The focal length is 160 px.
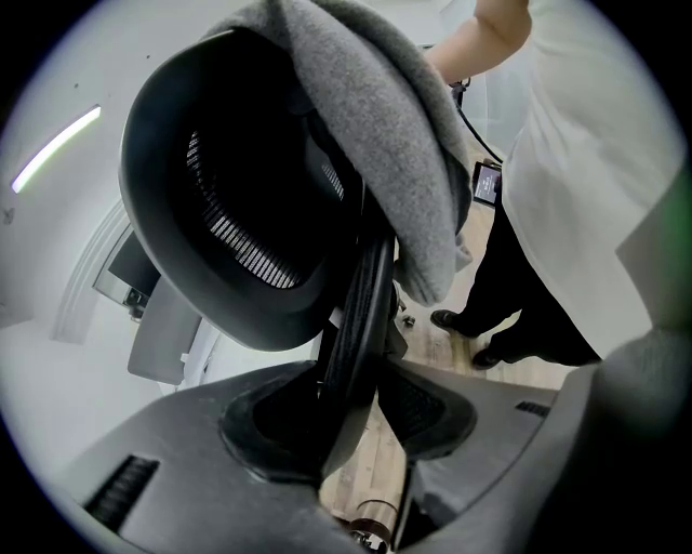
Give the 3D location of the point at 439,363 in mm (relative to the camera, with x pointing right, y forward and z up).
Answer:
(571, 864, -531)

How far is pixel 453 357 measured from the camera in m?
0.850

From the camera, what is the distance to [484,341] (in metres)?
0.825

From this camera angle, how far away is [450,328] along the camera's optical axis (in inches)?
36.12

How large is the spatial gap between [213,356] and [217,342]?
0.057 metres

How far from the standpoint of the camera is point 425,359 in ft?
2.963

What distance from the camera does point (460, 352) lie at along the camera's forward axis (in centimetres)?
85.3

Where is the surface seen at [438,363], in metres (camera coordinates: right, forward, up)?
(0.564, 0.865, -0.531)

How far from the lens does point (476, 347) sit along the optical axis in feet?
2.712

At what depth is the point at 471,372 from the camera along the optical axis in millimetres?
761

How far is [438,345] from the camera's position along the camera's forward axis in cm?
92.3
